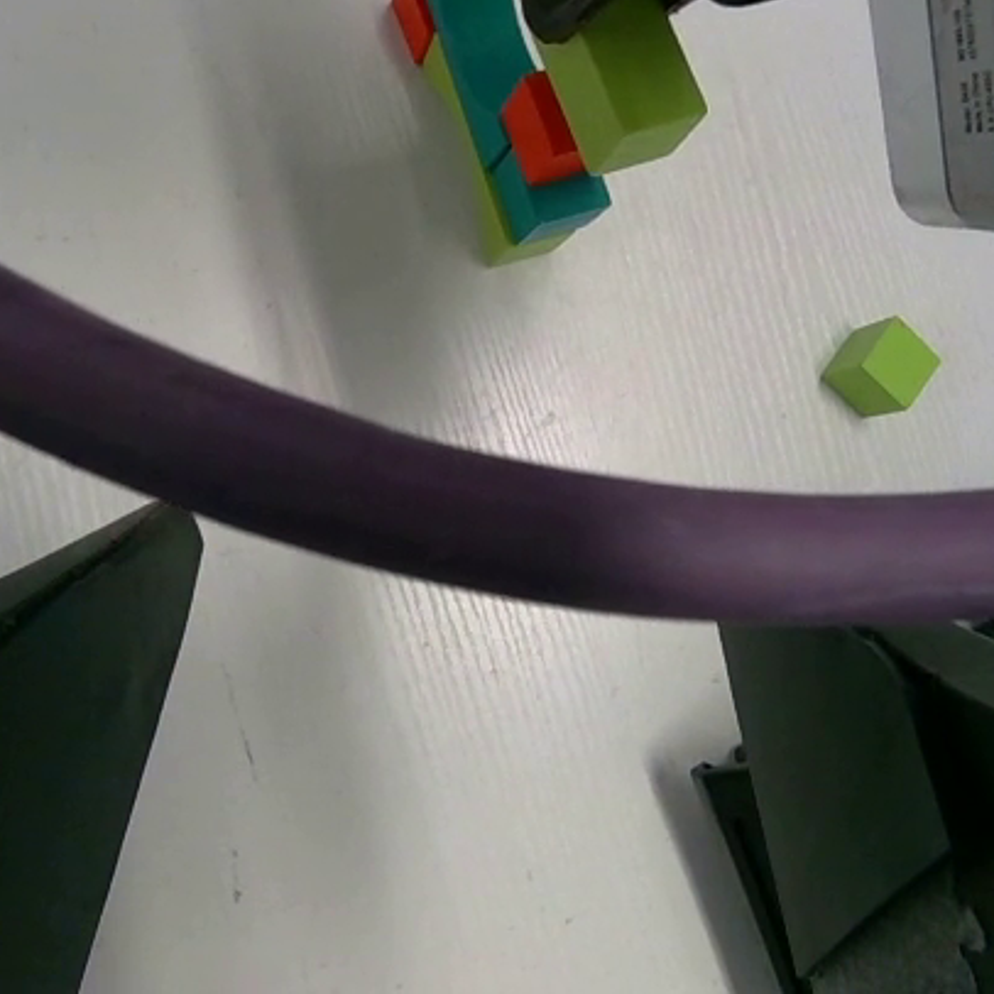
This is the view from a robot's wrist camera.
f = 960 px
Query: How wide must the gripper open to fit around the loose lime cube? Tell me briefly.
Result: Around 3.4 centimeters across.
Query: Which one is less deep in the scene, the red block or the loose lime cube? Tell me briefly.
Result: The red block, by the look of it.
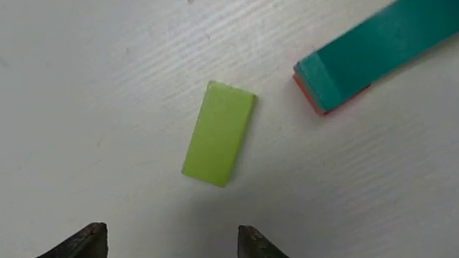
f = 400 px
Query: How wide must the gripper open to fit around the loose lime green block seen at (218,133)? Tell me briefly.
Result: Around 2.5 centimeters across.
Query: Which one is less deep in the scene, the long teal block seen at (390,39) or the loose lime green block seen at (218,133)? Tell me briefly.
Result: The long teal block, by the look of it.
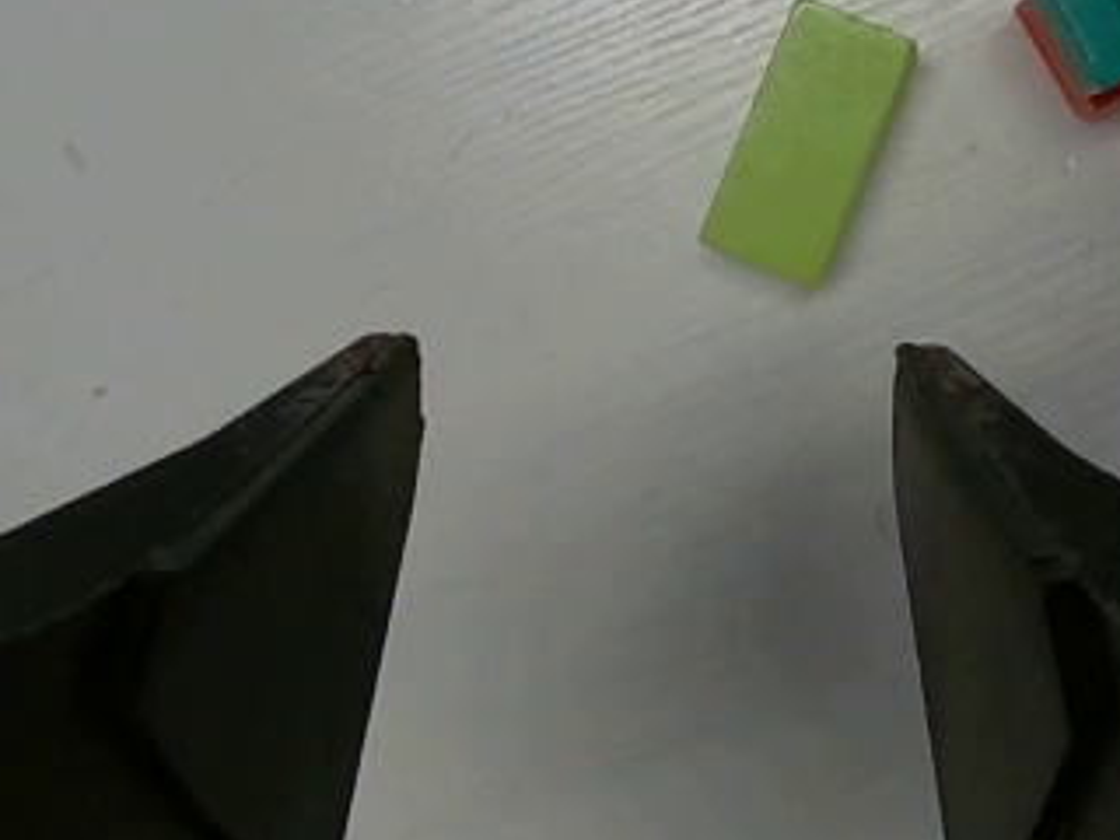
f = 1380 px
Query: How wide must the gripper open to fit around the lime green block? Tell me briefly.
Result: Around 2.6 centimeters across.
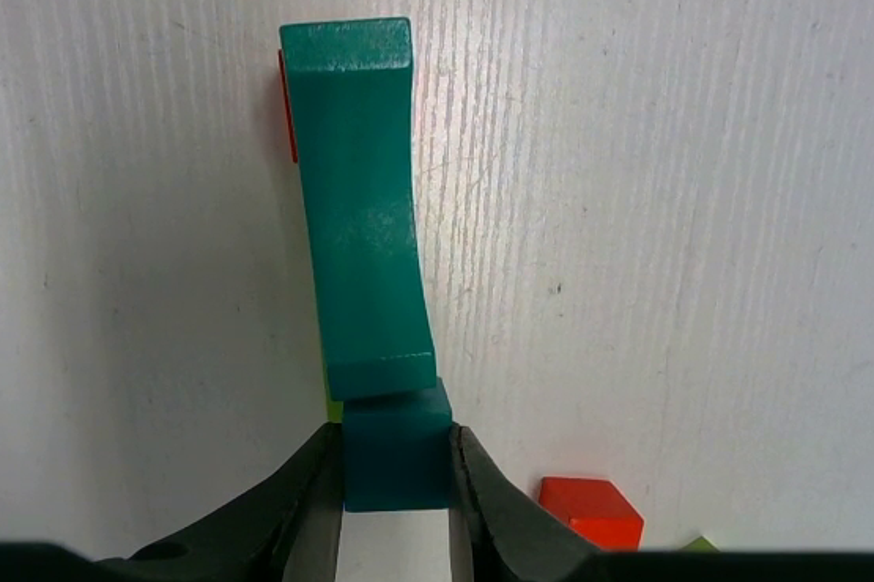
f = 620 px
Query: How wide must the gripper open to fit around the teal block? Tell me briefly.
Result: Around 2.3 centimeters across.
